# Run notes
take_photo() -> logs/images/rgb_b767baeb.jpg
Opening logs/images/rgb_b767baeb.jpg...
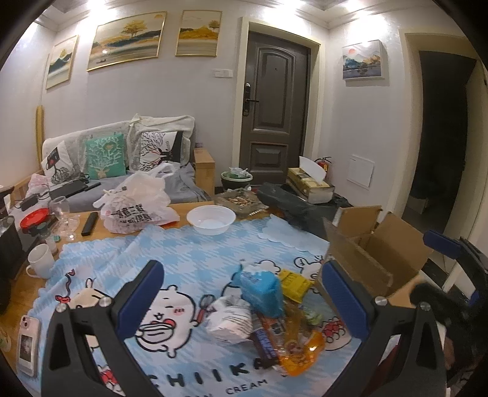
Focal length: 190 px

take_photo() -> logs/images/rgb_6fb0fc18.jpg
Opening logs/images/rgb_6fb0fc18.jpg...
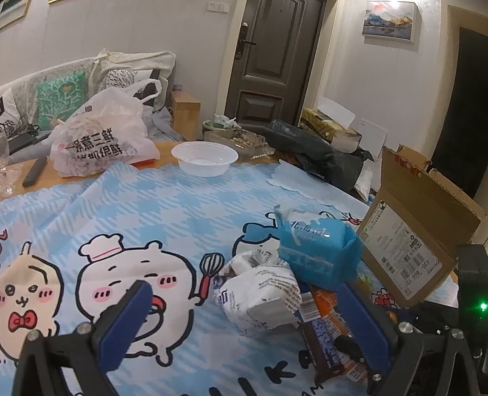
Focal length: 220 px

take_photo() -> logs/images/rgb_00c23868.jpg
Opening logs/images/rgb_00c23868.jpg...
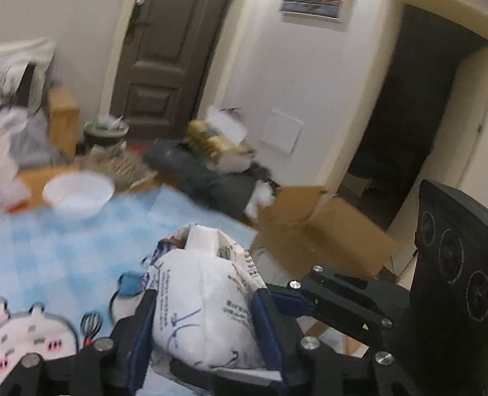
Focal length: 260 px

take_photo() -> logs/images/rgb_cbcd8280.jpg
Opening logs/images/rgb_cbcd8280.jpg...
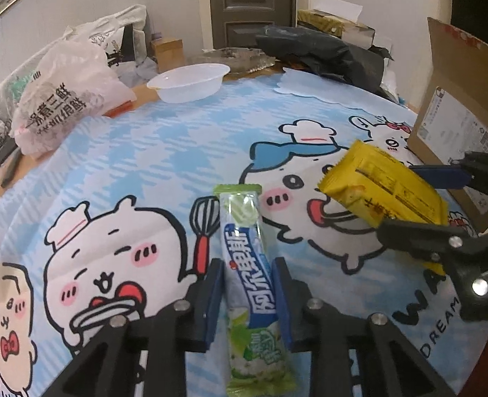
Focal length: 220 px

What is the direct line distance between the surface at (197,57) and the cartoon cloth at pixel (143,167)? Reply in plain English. My estimate is 33.5 cm.
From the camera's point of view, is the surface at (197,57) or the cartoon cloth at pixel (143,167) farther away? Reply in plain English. The surface at (197,57) is the farther one.
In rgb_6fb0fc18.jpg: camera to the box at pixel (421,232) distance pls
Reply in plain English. That's 19.8 cm.
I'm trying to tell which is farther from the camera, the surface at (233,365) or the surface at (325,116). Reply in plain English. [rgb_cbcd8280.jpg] The surface at (325,116) lies farther out.
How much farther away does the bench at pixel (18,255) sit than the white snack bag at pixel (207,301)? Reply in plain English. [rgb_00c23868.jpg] Depth difference is 16.8 cm.
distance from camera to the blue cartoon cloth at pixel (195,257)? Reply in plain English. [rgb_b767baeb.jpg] Looks like 42.5 cm.
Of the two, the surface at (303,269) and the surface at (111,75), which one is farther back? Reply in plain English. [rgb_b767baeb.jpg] The surface at (111,75) is further away.
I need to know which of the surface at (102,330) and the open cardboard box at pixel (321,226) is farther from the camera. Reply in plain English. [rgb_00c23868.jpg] It's the open cardboard box at pixel (321,226).
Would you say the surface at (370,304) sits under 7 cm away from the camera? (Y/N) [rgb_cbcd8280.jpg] N.
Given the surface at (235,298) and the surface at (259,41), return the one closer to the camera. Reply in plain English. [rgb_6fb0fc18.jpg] The surface at (235,298) is closest.
